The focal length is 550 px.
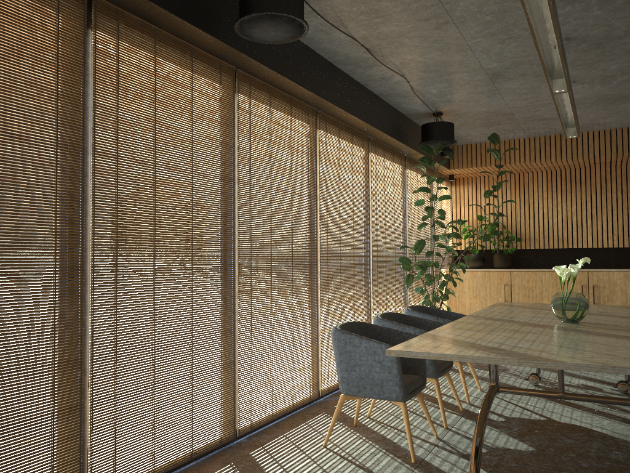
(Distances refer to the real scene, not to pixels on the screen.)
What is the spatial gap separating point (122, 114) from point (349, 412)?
3422 millimetres

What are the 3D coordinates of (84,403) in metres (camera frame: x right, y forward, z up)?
(-1.34, 3.17, -0.97)

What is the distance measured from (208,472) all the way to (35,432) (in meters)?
1.32

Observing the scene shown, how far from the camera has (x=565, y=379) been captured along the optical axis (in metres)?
6.62

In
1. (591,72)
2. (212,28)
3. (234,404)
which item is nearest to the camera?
(212,28)

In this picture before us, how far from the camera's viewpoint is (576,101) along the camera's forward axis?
708 centimetres

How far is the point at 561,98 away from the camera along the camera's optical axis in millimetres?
4871

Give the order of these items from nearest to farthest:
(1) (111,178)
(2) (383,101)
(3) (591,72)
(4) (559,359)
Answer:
1. (4) (559,359)
2. (1) (111,178)
3. (3) (591,72)
4. (2) (383,101)

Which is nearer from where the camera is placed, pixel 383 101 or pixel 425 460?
pixel 425 460

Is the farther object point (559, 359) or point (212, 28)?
point (212, 28)

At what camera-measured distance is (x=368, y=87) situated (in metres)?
6.45

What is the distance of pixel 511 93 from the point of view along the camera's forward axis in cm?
672

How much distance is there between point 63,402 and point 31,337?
512 millimetres

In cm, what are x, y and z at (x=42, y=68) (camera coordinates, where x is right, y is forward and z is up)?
(-148, 297, 91)

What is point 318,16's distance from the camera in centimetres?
455

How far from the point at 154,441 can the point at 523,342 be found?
2497mm

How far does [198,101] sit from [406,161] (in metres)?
4.94

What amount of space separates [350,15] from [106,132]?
2309mm

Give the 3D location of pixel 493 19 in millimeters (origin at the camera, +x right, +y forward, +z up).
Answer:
(1513, 4634, 1842)

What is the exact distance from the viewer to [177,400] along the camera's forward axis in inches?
151

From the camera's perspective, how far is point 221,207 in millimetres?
4318

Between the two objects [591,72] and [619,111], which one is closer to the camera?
[591,72]

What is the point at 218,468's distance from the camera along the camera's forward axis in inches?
152
